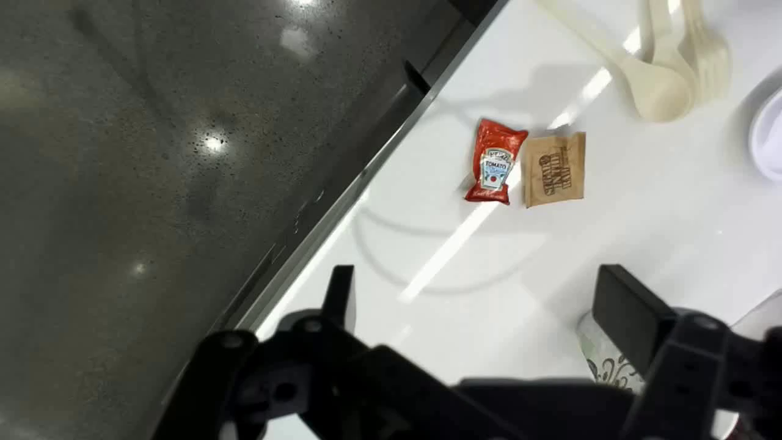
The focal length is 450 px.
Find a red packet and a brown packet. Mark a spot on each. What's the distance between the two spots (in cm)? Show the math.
Red packet: pixel (498, 141), depth ≈ 35.8 cm
Brown packet: pixel (552, 154), depth ≈ 36.0 cm
Difference in the image plane ≈ 4.5 cm
Depth difference = 36.0 - 35.8 = 0.2 cm
Distance = sqrt(difference in the image plane^2 + depth difference^2) = sqrt(4.5^2 + 0.2^2) = 4.5 cm
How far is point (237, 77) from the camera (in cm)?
119.5
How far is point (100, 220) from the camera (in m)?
1.352
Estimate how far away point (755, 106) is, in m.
0.357
